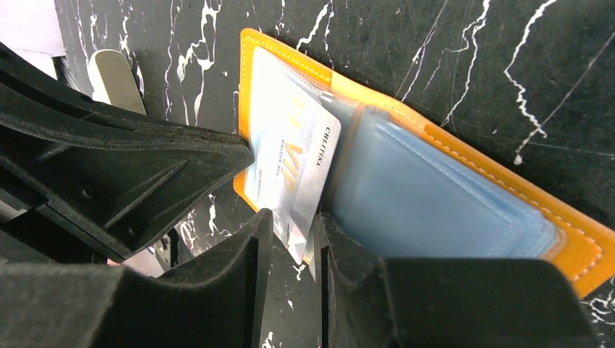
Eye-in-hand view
**What's the lateral misalignment of the orange leather at 582,257 relative to the jaws? A rough figure will do. Use a full sentence.**
The sideways correction needed to align the end effector with the orange leather at 582,257 is 8 cm right.

**Euclidean distance, fingertips → the VIP credit card at 293,126? A rough figure will do. Use a full sentence.**
The VIP credit card at 293,126 lies roughly 4 cm from the fingertips.

